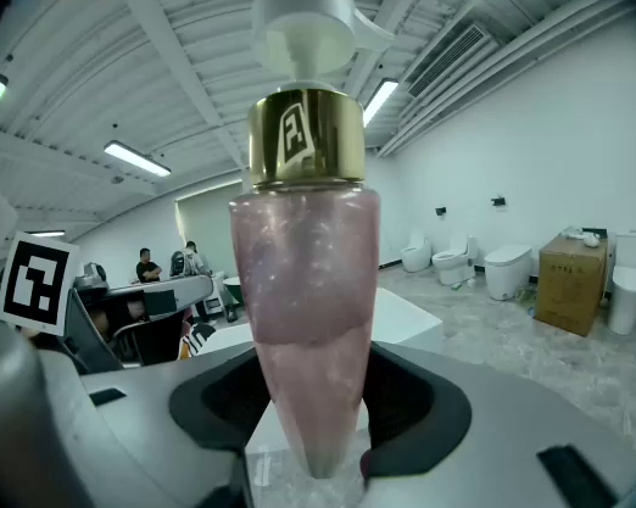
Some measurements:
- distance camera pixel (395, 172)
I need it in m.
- 3.69 m
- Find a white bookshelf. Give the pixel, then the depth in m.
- no white bookshelf in this image
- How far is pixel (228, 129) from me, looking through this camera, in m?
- 2.13 m
